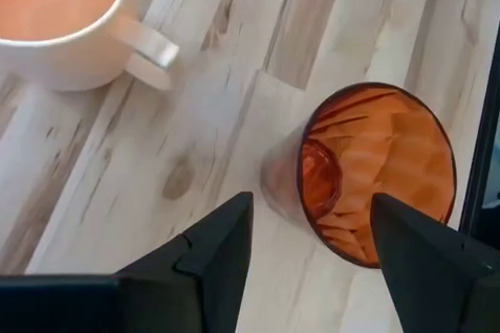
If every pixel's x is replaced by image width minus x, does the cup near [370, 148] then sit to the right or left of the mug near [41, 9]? left
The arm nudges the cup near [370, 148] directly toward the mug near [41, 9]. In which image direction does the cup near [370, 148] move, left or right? left
